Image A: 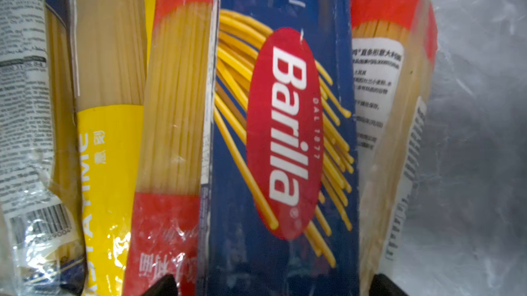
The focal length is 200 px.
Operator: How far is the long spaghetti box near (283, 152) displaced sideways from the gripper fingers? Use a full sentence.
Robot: The lateral offset of the long spaghetti box near (283, 152) from the gripper fingertips is 0.5 centimetres to the right.
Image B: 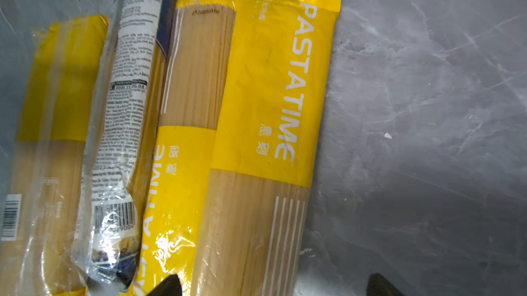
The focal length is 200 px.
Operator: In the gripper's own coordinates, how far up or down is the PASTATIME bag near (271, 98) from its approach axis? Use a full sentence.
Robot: From the hand camera's perspective, the PASTATIME bag near (271, 98) is offset from the gripper centerline by 6.3 centimetres up.
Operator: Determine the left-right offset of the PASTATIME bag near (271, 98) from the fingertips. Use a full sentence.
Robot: The lateral shift required before the jaws line up with the PASTATIME bag near (271, 98) is 0.1 centimetres to the right.
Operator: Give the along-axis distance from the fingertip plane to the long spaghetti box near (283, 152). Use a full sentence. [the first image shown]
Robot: In the gripper's forward direction, the gap from the tips to the long spaghetti box near (283, 152) measures 1.1 centimetres.
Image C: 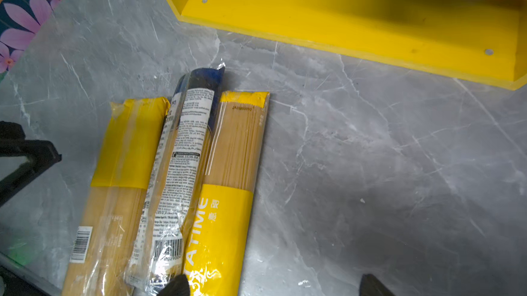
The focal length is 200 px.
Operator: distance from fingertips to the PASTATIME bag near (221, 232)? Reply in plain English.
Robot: Distance from the fingertips to the PASTATIME bag near (221, 232): 14.1 centimetres.
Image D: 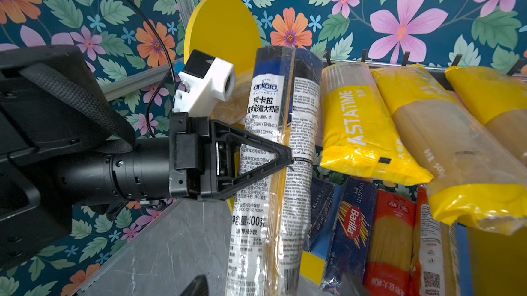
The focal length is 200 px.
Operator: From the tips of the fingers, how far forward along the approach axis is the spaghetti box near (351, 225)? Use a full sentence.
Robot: The remaining forward travel before the fingers are even with the spaghetti box near (351, 225) is 25.3 centimetres.
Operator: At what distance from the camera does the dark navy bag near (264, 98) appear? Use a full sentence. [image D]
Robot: The camera sees the dark navy bag near (264, 98) at a depth of 21.4 centimetres.
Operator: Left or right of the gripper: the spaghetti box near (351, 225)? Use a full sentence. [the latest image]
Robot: Relative to my fingers, the spaghetti box near (351, 225) is on my right.
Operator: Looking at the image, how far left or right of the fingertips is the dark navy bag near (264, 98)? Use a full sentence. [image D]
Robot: The TCP must translate sideways to align with the dark navy bag near (264, 98), by 0.6 centimetres to the left.
